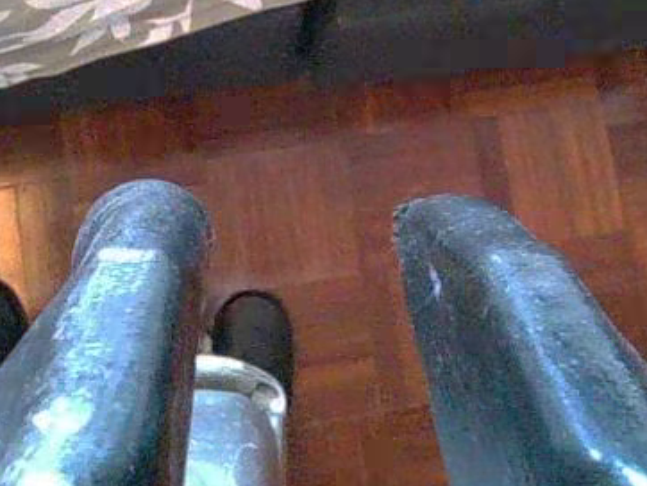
[request] What's nearer the camera in this picture, the point at (519, 397) or the point at (193, 131)?
[reply] the point at (519, 397)
[request] What's nearer the camera in this picture, the point at (515, 318) or the point at (277, 233)?
[reply] the point at (515, 318)
[request] What's nearer the camera in this picture, the point at (640, 379) or the point at (99, 13)?
[reply] the point at (640, 379)
[request] i need the depth for the point at (470, 206)
Answer in mm.
[reply] 91 millimetres
[request] distance the point at (193, 131) and the point at (515, 318)
Answer in mm.
[reply] 646 millimetres
[request] Distance between the point at (99, 13) and the point at (519, 397) please
Answer in mm.
[reply] 377 millimetres
